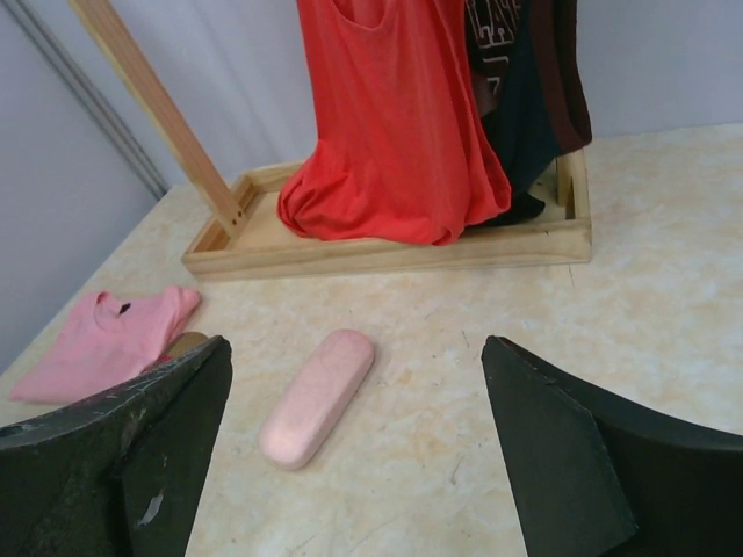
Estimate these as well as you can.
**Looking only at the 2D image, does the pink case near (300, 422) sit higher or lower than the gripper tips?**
lower

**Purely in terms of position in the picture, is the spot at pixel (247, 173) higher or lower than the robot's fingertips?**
higher

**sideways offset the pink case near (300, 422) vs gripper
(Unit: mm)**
65 to the left

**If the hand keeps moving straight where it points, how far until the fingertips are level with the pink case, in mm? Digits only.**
99

